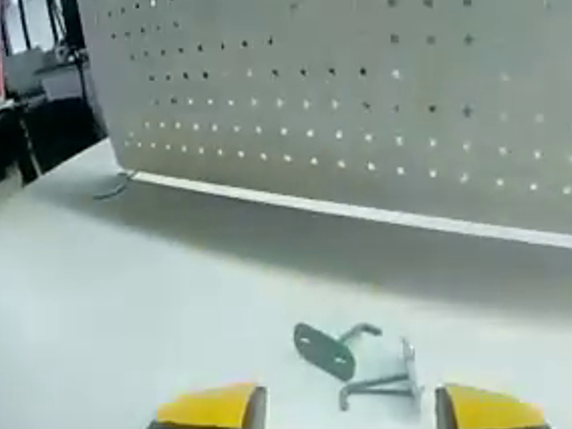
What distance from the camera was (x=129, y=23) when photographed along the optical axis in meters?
0.388

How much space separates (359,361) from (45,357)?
8.99 inches

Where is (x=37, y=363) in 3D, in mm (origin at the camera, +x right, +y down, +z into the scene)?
(-189, 112, 266)

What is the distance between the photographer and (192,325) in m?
0.285

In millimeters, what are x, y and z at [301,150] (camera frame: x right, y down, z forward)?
(13, -55, 361)

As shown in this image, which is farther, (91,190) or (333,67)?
(91,190)

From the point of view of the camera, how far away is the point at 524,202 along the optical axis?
0.280m

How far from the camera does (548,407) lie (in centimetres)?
17.6

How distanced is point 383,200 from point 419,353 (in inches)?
5.80

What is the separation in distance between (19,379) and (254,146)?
0.934ft

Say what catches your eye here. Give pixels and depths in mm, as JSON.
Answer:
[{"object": "loose hook assembly", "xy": [335, 359], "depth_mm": 227}]

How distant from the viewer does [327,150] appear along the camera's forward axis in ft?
1.141

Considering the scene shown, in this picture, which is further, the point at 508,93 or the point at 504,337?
the point at 508,93

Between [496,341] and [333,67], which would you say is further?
[333,67]

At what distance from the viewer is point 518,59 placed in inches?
9.10

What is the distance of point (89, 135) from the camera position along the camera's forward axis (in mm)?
2473

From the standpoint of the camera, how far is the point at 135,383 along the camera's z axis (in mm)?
245

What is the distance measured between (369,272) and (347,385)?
0.101 meters
